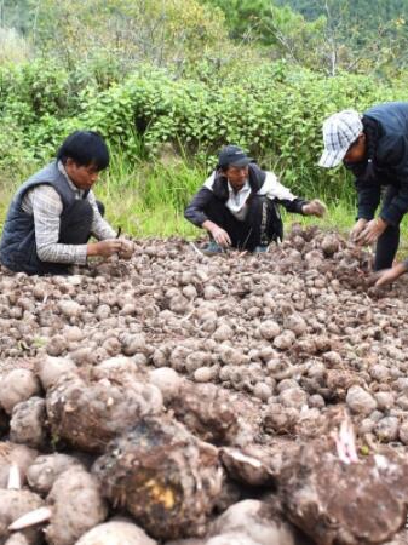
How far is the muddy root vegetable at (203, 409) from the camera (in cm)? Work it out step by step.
Endpoints: (179, 386), (237, 435)
Actual span ≈ 24.8 cm
Span in the image = sqrt((237 - 179)^2 + (435 - 386)^2) = 76 px
Focal length ≈ 770 px
Distance from the camera = focal length * actual span / span in the image = 770 * 24.8 / 76 = 251.3 cm
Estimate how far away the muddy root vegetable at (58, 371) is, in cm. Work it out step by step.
Endpoints: (41, 385), (72, 361)
Actual span ≈ 13.5 cm
Span in the image = sqrt((72 - 41)^2 + (385 - 361)^2) = 39 px
Distance from the camera = focal length * actual span / span in the image = 770 * 13.5 / 39 = 266.5 cm
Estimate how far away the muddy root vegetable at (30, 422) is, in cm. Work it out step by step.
Endpoints: (33, 396), (33, 448)
Actual span ≈ 16.5 cm
Span in the image = 448 - 396 = 52 px
Distance from the camera = focal length * actual span / span in the image = 770 * 16.5 / 52 = 244.3 cm
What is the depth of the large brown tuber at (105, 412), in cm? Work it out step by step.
Endpoints: (45, 402), (163, 407)
Actual span ≈ 35.6 cm
Span in the image = sqrt((163 - 45)^2 + (407 - 402)^2) = 118 px
Distance from the camera = focal length * actual span / span in the image = 770 * 35.6 / 118 = 232.3 cm
